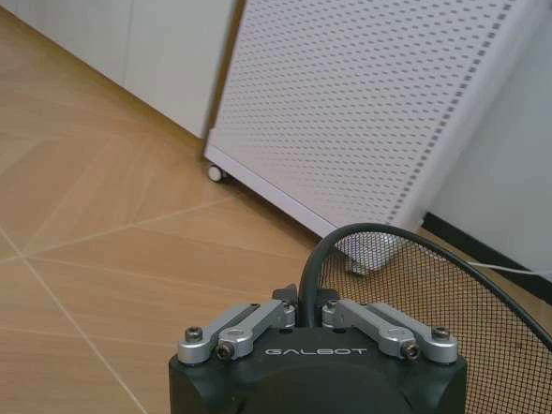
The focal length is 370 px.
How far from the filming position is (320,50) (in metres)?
0.75

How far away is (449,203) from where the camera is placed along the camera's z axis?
1151 mm

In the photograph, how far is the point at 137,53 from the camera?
1.16 m

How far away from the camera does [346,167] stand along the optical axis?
776mm

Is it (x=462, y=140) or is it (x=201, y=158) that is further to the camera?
(x=201, y=158)

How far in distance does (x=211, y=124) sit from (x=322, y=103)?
15.28 inches

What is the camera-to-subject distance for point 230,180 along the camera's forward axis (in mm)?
1063

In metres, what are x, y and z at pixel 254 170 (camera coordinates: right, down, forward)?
(-0.054, -0.090, 0.928)

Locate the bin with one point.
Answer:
(453,323)

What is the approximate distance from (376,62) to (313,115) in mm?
168

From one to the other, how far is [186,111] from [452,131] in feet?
2.38

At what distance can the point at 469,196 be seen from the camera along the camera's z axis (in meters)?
1.11

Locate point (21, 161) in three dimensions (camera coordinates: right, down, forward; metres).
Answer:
(-0.563, -0.100, 0.825)

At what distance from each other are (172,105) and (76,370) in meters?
0.81

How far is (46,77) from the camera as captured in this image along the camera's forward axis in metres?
1.28

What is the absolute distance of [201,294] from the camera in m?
0.66

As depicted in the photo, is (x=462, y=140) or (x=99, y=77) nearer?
(x=462, y=140)

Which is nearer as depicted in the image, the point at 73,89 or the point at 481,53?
the point at 481,53
